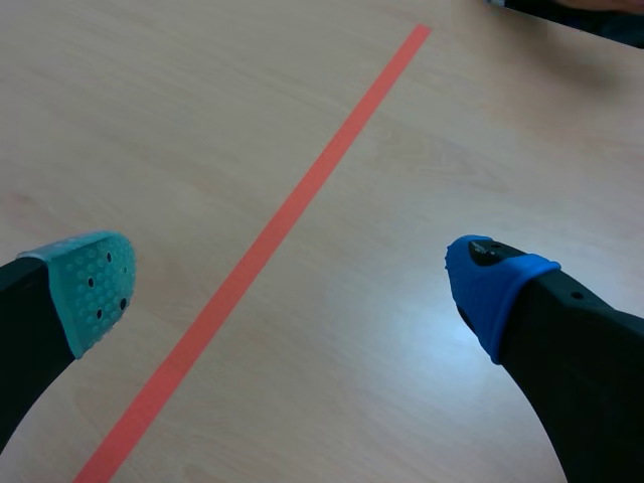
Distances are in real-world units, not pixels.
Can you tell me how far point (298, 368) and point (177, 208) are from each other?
179 mm

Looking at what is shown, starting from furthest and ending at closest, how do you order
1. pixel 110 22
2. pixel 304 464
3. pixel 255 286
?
1. pixel 110 22
2. pixel 255 286
3. pixel 304 464

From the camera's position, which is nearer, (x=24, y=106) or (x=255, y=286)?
(x=255, y=286)

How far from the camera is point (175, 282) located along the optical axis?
322mm

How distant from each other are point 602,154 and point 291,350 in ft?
1.207

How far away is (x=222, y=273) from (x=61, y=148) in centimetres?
21.7

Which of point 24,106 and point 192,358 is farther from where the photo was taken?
point 24,106

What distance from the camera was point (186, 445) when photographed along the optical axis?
267 mm

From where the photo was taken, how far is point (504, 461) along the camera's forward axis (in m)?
0.270

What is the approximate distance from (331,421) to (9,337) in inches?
9.50

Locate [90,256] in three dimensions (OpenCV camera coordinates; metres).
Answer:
(-0.056, 0.004, 0.092)

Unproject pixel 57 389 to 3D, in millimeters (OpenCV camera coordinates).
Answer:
(-195, 108, 280)

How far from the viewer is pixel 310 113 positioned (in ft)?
1.354

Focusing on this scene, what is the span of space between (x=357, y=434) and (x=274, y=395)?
65mm

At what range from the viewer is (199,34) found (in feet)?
1.530

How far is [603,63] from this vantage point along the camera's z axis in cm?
46.4

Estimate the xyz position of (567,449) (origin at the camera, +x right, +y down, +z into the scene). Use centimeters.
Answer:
(4.6, 4.1, 7.6)

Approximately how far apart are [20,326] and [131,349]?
0.247m

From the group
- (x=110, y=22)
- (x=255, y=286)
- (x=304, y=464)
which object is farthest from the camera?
(x=110, y=22)

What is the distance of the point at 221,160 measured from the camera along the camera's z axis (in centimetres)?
38.0

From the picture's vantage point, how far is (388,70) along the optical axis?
0.447m

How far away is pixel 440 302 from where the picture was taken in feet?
1.056

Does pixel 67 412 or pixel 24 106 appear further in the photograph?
pixel 24 106
